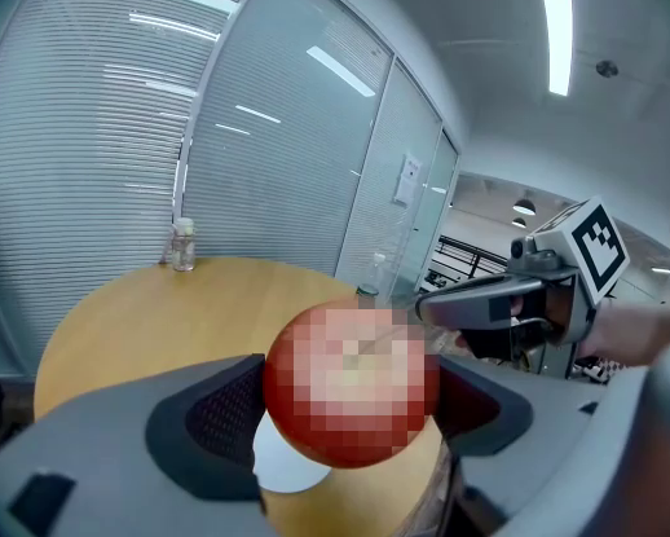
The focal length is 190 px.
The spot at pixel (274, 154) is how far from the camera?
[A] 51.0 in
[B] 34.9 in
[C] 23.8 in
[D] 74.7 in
[B] 34.9 in
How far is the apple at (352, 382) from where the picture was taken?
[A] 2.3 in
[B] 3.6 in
[A] 2.3 in
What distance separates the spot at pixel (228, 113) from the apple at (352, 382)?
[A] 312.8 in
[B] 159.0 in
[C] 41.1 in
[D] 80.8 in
[C] 41.1 in
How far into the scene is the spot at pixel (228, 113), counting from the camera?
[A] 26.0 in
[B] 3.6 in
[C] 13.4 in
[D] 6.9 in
[A] 26.0 in
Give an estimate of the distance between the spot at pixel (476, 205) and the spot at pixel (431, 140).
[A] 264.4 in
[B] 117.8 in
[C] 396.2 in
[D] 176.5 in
[B] 117.8 in
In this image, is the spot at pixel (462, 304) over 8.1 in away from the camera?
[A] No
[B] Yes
[A] No
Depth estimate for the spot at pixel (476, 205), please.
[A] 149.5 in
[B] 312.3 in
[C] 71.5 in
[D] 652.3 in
[A] 149.5 in
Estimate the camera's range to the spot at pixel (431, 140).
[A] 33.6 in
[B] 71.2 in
[B] 71.2 in
